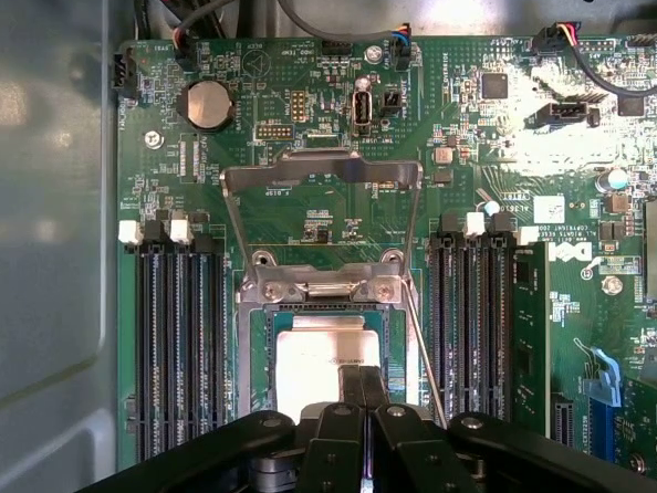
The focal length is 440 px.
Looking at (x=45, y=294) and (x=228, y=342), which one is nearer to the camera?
(x=45, y=294)

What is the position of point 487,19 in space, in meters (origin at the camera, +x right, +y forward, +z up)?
(0.074, 0.200, 0.106)

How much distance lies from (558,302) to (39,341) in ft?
0.653

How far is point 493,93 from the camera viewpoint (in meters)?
0.186

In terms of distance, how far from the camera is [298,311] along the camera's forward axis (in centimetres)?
18.1

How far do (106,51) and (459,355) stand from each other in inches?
7.77

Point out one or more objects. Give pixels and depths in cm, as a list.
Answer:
- black socket (269,352): 18.3 cm
- green motherboard (305,107): 18.7 cm
- cpu (320,369): 17.9 cm

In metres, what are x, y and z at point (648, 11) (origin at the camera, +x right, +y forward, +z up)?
(0.149, 0.200, 0.109)

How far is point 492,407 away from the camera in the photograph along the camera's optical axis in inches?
7.18

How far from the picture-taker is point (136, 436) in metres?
0.186

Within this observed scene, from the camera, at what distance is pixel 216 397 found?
185 mm

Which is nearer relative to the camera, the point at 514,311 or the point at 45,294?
the point at 45,294

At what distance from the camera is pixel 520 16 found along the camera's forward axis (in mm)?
200

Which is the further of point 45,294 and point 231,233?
point 231,233

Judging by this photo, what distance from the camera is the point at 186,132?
0.617 feet

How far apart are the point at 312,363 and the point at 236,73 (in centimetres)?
12.8

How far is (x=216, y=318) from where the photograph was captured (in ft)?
0.605

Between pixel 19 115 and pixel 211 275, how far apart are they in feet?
0.285
